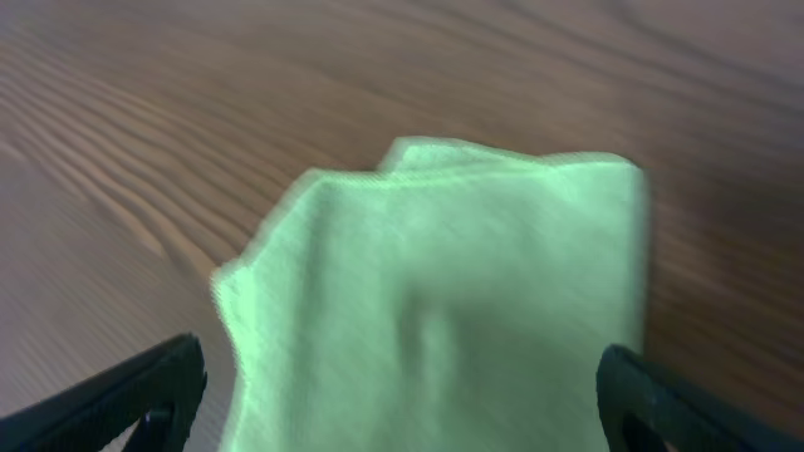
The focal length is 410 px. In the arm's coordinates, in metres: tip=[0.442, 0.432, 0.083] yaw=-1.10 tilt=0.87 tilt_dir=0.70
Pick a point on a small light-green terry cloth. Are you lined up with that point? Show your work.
Small light-green terry cloth: at (429, 294)
Where the gripper would land if lowered vertically: (450, 385)
Error right in the picture: about -0.008 m
Error up in the picture: about 0.038 m
Picture right, in the arm's axes = (cos(yaw), sin(yaw)) = (cos(-1.10), sin(-1.10)) = (0.454, -0.891)
Picture up, in the arm's axes = (-sin(yaw), cos(yaw)) = (0.891, 0.454)
Move = error right * picture right + error up * picture up = -0.008 * (0.454, -0.891) + 0.038 * (0.891, 0.454) = (0.030, 0.024) m
Goal = tip + move = (0.442, 0.432) + (0.030, 0.024) = (0.472, 0.456) m
Length of the move = sqrt(0.030^2 + 0.024^2) = 0.038 m
Lined up (within 0.02 m)? 0.038 >= 0.02, so no
